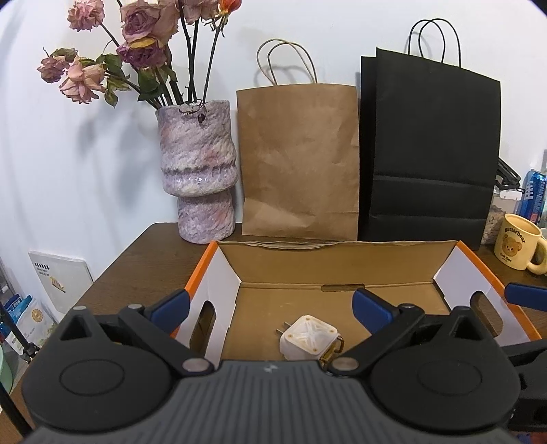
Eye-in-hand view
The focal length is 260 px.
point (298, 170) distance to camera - 417 mm
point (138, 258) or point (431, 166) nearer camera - Point (431, 166)
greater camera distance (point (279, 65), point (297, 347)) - Point (279, 65)
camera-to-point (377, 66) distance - 297 mm
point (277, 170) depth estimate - 428 mm
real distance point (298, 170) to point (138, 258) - 318 mm
